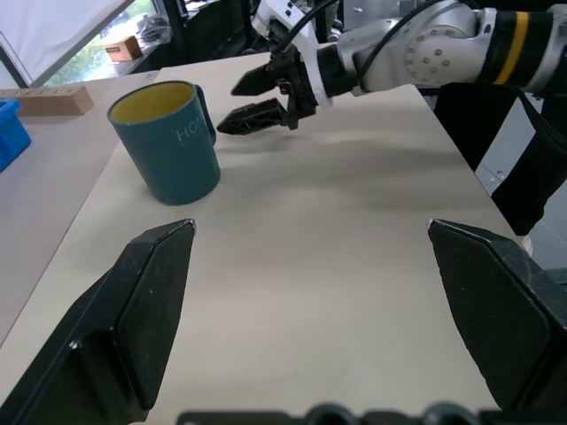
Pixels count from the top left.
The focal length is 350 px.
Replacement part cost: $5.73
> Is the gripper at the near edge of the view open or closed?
Open
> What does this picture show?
A robot's wrist camera looks past its own gripper fingers at a pale tabletop, where another robot arm's gripper is next to a mug.
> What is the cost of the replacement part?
$5.73
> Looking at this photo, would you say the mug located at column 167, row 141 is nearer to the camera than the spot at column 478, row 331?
No.
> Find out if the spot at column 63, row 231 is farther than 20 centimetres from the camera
Yes.
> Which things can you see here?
Mug, robot arm, gripper fingers, table, blue container, wooden block, cardboard box
